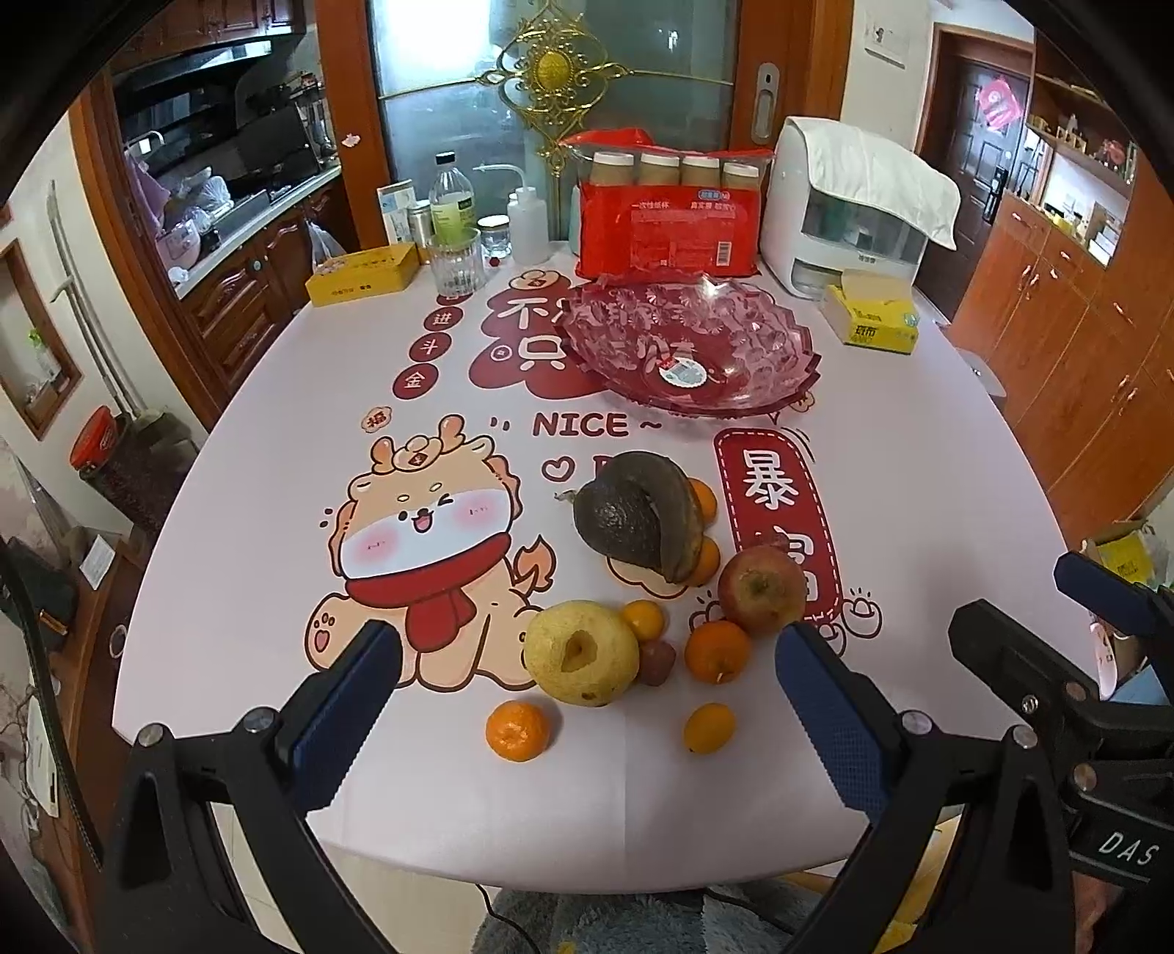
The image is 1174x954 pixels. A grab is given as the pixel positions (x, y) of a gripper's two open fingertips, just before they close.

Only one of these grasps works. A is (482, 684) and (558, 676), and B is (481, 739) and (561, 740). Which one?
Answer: B

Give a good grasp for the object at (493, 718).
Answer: [[511, 692], [517, 776]]

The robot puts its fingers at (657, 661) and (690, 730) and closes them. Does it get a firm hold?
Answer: No

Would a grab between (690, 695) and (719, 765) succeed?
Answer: Yes

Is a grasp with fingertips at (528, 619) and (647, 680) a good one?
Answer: Yes

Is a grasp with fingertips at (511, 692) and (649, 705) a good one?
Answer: No

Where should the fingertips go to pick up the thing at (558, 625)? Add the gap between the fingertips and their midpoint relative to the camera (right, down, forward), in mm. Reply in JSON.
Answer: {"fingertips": [[511, 660], [650, 655]], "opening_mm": 90, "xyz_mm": [-2, 104, 278]}

